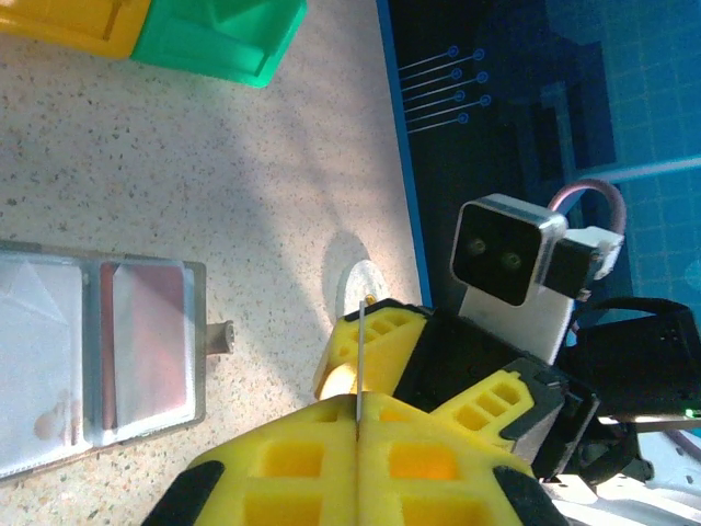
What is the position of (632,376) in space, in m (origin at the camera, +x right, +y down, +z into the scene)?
(0.147, 0.059, 0.219)

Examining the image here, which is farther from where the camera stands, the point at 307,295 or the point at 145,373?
the point at 307,295

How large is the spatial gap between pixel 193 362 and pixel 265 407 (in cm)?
8.8

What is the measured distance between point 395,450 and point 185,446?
0.783 ft

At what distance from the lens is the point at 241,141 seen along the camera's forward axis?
34.4cm

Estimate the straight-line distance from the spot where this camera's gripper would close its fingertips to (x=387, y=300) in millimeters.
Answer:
122

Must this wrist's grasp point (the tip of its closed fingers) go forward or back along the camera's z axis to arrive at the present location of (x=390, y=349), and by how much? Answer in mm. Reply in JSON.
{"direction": "forward", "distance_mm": 95}

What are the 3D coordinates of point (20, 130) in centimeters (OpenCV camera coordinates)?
(-15.9, -6.3, 20.3)

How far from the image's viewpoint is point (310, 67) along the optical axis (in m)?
0.457

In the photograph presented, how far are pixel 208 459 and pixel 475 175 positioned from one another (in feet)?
2.272

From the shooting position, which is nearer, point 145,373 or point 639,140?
point 145,373

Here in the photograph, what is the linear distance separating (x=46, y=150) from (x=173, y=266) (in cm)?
8.8

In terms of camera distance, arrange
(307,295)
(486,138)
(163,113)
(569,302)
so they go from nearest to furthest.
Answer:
1. (569,302)
2. (163,113)
3. (307,295)
4. (486,138)

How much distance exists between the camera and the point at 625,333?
0.231m

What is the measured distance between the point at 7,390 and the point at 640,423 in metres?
0.326

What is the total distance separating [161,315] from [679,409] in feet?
0.917

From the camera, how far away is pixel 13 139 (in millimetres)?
201

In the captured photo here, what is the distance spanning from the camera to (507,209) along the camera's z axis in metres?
0.187

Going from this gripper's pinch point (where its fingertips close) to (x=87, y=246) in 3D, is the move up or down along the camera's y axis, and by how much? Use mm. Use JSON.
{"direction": "up", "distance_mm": 43}

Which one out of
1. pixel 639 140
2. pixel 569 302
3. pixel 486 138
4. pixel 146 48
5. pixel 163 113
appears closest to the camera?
pixel 569 302

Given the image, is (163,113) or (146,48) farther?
(163,113)

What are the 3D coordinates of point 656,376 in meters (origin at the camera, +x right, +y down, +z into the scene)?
(0.155, 0.058, 0.213)

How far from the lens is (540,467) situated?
0.182 meters

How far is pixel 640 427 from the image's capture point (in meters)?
0.251

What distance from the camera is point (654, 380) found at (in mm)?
214

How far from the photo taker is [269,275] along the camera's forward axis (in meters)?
0.356

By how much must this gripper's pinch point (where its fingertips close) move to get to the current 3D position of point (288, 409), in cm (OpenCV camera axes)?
(-5.3, 8.9, 26.3)
